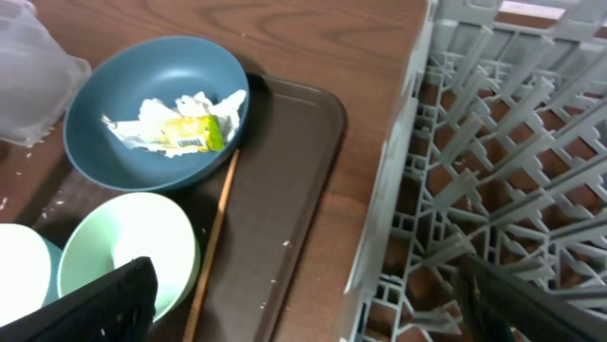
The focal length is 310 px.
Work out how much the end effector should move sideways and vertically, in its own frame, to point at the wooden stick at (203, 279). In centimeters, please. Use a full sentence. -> To center the wooden stick at (203, 279) on the tool axis, the gripper moves 9.5 centimeters left and 14.8 centimeters down.
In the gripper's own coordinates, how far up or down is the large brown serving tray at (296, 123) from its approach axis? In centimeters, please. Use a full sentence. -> In the tool frame, the vertical correction needed to align with the large brown serving tray at (296, 123) is 3.2 centimeters down.
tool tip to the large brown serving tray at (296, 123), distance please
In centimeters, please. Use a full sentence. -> The gap between the jaw tips and the large brown serving tray at (296, 123) is about 28.7 centimeters.
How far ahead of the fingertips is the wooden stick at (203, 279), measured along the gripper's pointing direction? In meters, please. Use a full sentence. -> Only counting the approach direction, the wooden stick at (203, 279) is forward of the fingertip plane by 0.153 meters.
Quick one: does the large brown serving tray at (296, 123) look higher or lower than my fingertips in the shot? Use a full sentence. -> In the shot, the large brown serving tray at (296, 123) appears higher than the fingertips.
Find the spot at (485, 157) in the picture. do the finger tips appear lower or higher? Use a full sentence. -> The finger tips are lower in the picture.
